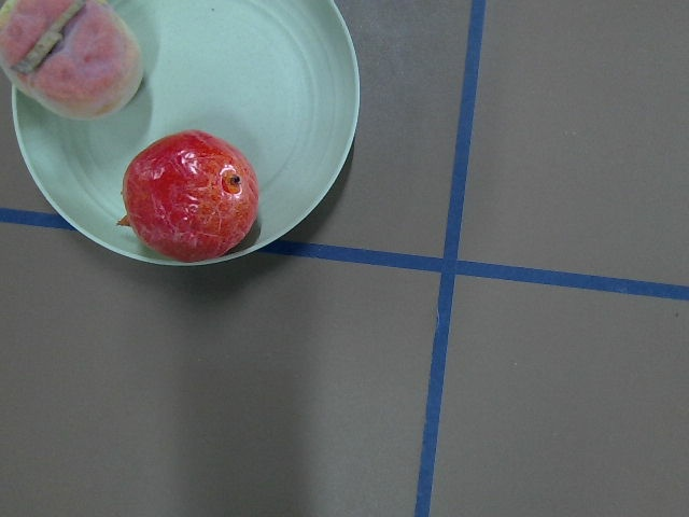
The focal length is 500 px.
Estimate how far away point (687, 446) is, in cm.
35.6
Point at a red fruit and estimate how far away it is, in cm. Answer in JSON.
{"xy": [190, 189], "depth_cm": 28.0}
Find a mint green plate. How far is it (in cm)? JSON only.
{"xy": [259, 74], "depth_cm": 35.6}
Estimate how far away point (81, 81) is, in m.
0.292
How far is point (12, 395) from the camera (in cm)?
35.1
